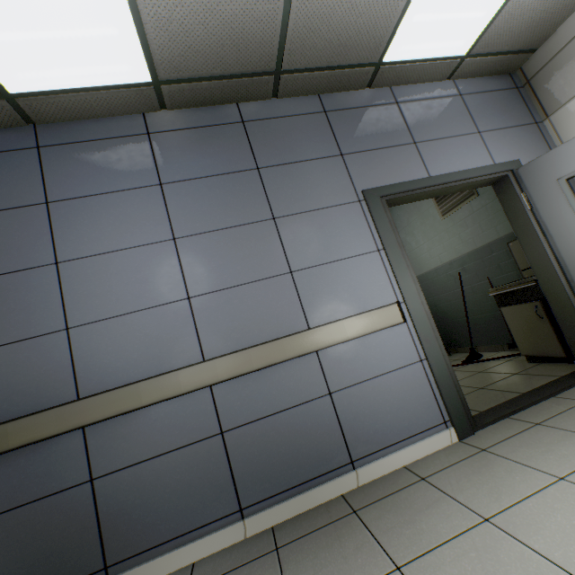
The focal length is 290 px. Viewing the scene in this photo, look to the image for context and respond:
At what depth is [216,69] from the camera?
89.9 inches

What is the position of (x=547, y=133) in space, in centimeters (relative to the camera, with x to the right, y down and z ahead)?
(293, -173, 324)

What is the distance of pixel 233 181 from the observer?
2.44m

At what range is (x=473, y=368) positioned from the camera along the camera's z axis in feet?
13.1

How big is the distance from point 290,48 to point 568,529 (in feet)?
10.9

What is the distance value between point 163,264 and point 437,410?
2.41 meters

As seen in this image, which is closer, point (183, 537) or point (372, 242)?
point (183, 537)

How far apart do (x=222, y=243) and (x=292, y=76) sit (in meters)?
1.63

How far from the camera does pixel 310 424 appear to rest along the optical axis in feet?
6.82

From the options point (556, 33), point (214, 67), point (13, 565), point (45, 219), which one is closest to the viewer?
point (13, 565)

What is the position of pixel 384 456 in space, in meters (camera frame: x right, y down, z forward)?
(0.71, 1.24, 2.11)

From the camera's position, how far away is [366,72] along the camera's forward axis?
274cm

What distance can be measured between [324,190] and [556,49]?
2987 millimetres

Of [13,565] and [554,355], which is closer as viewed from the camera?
[13,565]

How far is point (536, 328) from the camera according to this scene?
10.5 feet

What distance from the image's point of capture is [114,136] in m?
2.36

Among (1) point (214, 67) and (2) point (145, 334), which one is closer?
(2) point (145, 334)

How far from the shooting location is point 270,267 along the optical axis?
231 centimetres

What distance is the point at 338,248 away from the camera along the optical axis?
2.46 metres

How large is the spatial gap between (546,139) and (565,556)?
3.87 metres

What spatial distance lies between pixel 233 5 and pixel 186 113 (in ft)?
2.89

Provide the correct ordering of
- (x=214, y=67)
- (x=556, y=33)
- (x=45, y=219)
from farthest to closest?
(x=556, y=33) > (x=214, y=67) > (x=45, y=219)

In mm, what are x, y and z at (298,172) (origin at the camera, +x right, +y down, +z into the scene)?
(100, -1033, 2572)
